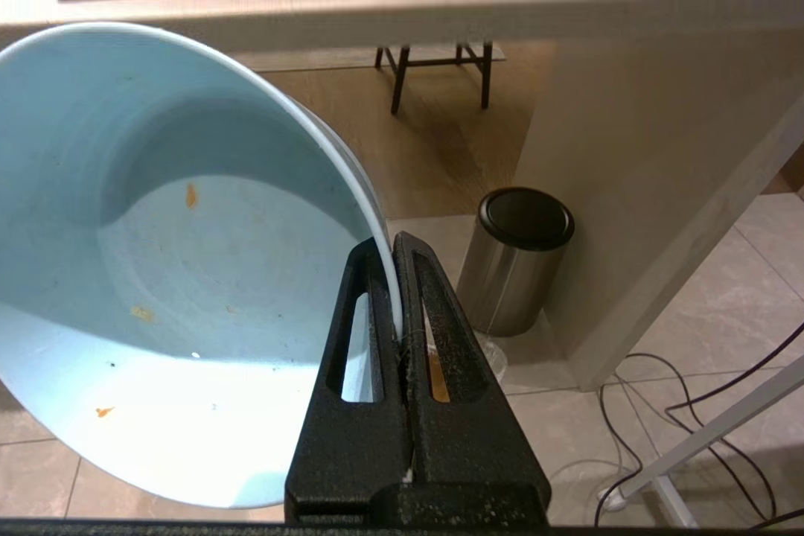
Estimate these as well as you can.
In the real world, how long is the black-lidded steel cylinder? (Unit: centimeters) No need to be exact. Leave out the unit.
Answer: 36
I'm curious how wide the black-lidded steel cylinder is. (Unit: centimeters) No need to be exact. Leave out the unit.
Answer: 19
